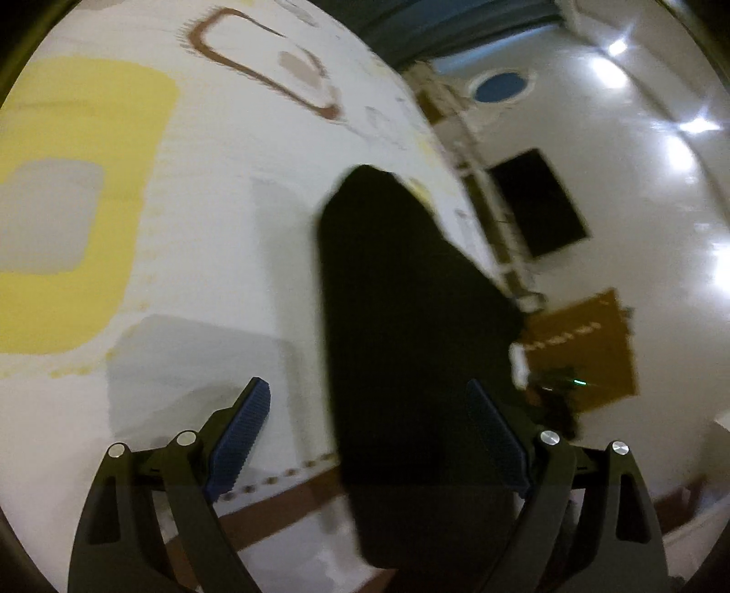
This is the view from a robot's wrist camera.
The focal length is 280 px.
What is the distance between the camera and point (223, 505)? Close to 0.08 m.
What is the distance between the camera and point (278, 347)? Close to 0.13 m.
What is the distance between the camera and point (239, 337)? Close to 0.12 m.
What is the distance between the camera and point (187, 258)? Close to 0.11 m.
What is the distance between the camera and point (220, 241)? Close to 0.13 m.
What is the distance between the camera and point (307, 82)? Close to 0.28 m.
